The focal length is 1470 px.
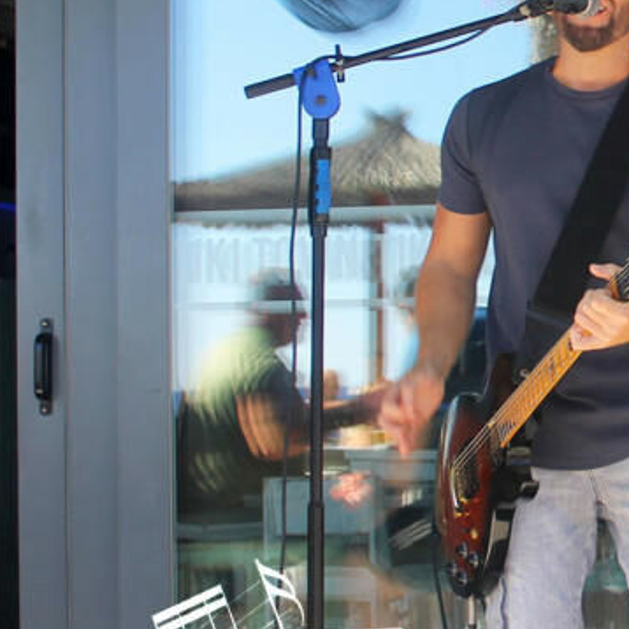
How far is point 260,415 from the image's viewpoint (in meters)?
3.02

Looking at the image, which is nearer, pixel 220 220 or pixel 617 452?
pixel 617 452

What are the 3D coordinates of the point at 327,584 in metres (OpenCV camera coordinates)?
(0.03, 0.55, 3.00)

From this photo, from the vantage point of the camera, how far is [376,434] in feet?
9.78

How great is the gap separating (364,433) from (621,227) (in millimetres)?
697

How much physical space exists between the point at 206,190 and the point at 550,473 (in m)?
0.95

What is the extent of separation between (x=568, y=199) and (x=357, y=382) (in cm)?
58

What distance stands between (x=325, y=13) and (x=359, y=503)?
3.28 ft

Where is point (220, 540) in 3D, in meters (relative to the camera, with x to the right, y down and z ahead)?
(-0.19, 0.47, 3.03)

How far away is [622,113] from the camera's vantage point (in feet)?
8.89

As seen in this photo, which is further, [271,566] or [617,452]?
[271,566]

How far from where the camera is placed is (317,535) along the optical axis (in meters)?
2.53

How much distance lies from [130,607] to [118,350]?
20.9 inches

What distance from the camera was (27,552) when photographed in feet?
10.2

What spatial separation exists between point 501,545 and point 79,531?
3.16ft

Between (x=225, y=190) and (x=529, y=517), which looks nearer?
(x=529, y=517)

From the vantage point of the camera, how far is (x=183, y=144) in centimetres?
306

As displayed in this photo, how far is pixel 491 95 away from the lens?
9.52ft

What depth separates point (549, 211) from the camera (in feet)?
8.94

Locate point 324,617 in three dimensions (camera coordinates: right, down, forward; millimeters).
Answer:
(19, 599, 2891)

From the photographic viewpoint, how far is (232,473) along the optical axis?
304 cm
